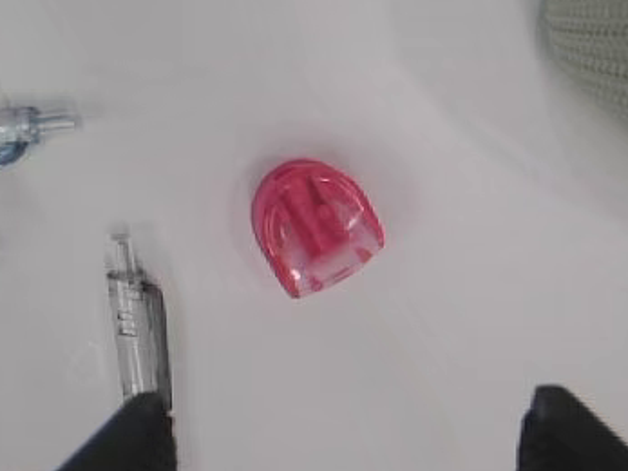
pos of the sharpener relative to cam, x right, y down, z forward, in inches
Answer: (-0.5, 0.0, 10.9)
